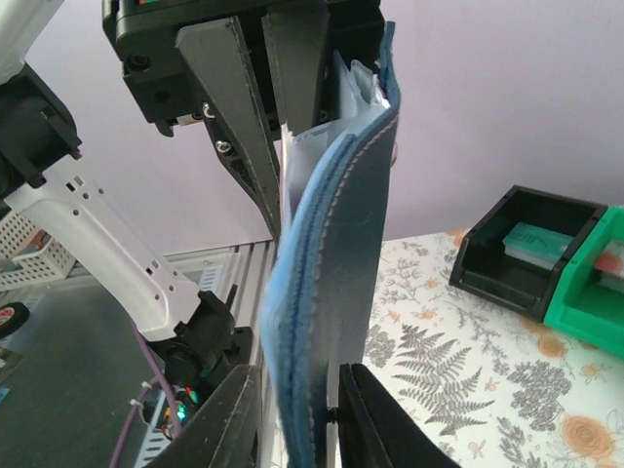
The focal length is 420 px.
**Question:** Straight-line distance, the spot at pixel x=486, y=247 to the spot at pixel x=220, y=235 in inches?
**Answer:** That's roughly 17.9 inches.

**Question:** how far apart the spot at pixel x=277, y=41 and the spot at pixel x=32, y=376
Answer in inches.
**Answer:** It comes to 27.9 inches.

**Question:** I need to know which of the spot at pixel x=277, y=41 and the spot at pixel x=302, y=444 is farther from the camera.
**Answer:** I think the spot at pixel x=277, y=41.

**Question:** depth check: the spot at pixel x=220, y=235 beyond the spot at pixel x=124, y=323?
**Answer:** yes

**Question:** Distance between the spot at pixel x=302, y=444 and the spot at pixel x=124, y=323 please
Answer in inches.
**Answer:** Looks like 27.0 inches.

**Question:** Where along the depth axis is the spot at pixel x=52, y=373, counting from the camera in inches?
**Answer:** About 24.5 inches from the camera.

